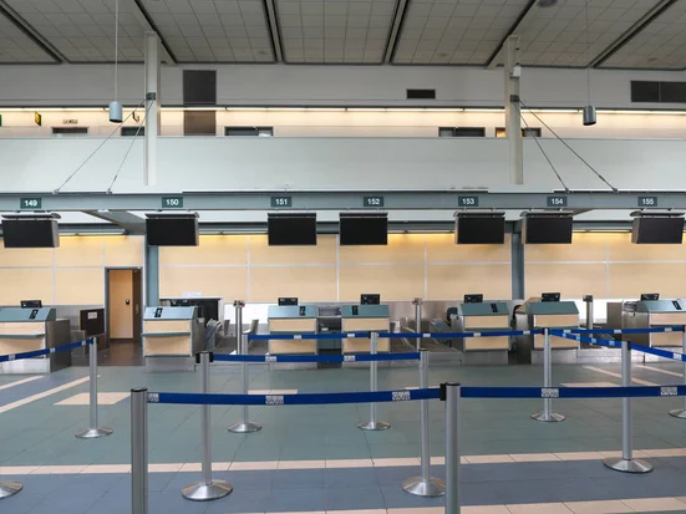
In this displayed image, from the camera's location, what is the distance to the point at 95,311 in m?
13.9

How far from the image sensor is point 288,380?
923 centimetres

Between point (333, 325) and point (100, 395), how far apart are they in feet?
18.8

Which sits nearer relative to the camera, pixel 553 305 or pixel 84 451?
pixel 84 451

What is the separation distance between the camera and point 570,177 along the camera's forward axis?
12.0m

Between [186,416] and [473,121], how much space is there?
10.4 m

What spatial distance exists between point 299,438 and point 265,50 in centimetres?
955

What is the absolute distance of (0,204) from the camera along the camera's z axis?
8.49 meters

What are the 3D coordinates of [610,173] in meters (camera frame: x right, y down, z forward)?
(6.31, -1.97, 12.06)

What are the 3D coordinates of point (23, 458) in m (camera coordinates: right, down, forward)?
(-3.22, 2.03, 5.27)

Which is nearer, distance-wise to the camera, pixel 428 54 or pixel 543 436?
pixel 543 436

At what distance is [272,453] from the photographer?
17.4ft

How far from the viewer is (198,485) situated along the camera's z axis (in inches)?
171

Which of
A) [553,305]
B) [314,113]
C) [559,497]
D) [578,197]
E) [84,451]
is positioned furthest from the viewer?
[314,113]

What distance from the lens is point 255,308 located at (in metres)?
14.4

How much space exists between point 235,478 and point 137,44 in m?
10.6

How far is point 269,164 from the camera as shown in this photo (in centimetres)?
1184

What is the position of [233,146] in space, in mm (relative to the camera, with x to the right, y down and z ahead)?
(-2498, -2529, 11851)

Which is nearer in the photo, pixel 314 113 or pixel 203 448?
pixel 203 448

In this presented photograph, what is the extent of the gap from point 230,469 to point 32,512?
157 cm

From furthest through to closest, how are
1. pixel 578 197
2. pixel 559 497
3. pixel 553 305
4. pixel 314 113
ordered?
pixel 314 113, pixel 553 305, pixel 578 197, pixel 559 497

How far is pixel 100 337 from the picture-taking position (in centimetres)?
1433

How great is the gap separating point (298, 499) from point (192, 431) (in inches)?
96.3
